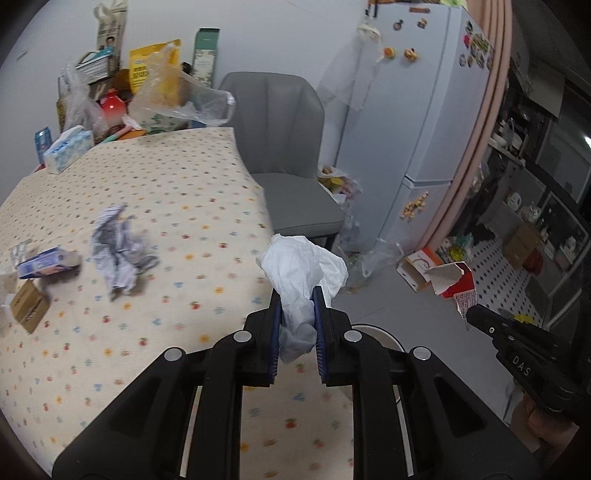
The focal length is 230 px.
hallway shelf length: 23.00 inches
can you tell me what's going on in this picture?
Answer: a black gripper holds a crumpled white piece of paper or tissue next to a table with a spotted cloth, with household things scattered around the room.
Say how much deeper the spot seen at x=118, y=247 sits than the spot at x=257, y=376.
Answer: 8.8 cm
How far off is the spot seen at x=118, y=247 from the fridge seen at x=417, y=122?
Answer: 99.9 cm
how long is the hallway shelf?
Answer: 23.00 inches
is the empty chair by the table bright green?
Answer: no, it's grey
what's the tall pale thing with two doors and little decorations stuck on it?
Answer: it's a fridge.
